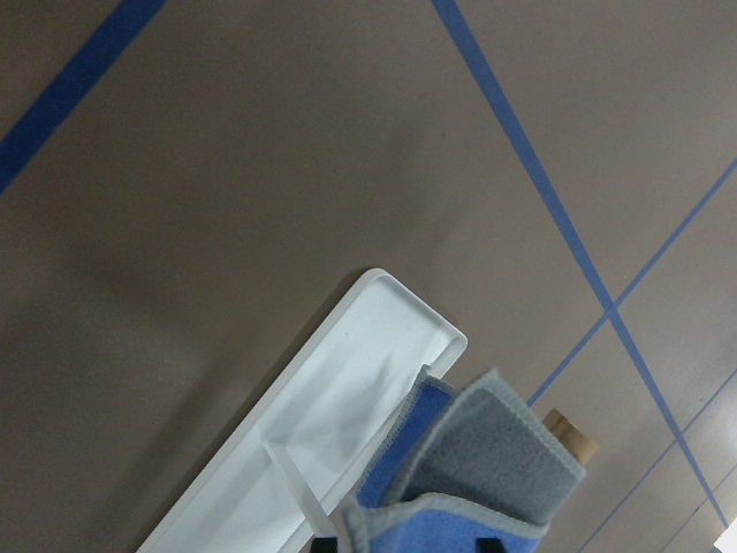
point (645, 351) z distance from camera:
54.0 cm
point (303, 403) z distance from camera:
31.3 cm
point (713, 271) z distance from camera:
53.7 cm
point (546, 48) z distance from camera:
28.7 cm
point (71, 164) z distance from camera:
19.2 cm
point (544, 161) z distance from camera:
32.7 cm
